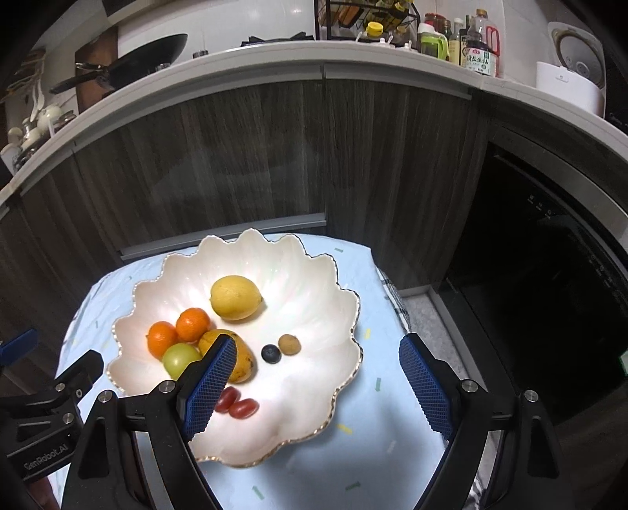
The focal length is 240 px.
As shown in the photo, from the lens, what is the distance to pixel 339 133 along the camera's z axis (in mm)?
434

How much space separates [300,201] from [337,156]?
13.3cm

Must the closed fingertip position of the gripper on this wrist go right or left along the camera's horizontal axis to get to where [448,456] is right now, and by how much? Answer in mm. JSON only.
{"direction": "right", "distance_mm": 33}

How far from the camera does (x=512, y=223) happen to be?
0.418 meters

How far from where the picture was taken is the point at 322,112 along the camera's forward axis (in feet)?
1.302

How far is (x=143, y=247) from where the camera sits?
521 mm

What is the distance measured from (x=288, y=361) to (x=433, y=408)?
203mm

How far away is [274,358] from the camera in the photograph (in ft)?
0.809

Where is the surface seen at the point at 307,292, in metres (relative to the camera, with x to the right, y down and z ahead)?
(-0.011, 0.026, 0.294)

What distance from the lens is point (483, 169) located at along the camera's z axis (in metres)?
0.466

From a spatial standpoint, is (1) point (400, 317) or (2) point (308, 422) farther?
(1) point (400, 317)

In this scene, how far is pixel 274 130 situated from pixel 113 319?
454 millimetres

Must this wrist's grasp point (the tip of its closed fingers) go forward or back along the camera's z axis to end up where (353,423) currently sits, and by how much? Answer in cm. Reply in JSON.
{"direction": "forward", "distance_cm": 7.4}

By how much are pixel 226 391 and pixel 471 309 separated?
2.289 feet

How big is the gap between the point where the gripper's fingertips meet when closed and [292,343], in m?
0.133

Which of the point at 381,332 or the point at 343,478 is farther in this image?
the point at 381,332

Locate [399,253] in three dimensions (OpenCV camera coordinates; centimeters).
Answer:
(24.9, -5.2, 70.3)

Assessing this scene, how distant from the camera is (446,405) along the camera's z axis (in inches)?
2.49

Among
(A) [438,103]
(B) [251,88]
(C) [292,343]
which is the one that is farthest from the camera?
(A) [438,103]

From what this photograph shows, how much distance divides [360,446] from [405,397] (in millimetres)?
69

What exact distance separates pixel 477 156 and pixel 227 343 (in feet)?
2.186

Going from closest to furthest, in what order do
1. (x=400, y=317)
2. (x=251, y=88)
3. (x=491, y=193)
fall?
(x=400, y=317), (x=251, y=88), (x=491, y=193)

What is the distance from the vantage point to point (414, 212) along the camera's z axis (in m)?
0.603

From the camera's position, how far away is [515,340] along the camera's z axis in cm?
44.4

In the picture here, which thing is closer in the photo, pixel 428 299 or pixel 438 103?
pixel 438 103

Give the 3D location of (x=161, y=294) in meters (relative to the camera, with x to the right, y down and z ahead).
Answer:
(-0.213, 0.032, 0.280)

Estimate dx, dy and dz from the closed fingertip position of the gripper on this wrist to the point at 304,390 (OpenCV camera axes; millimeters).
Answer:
(-14, 85, 93)
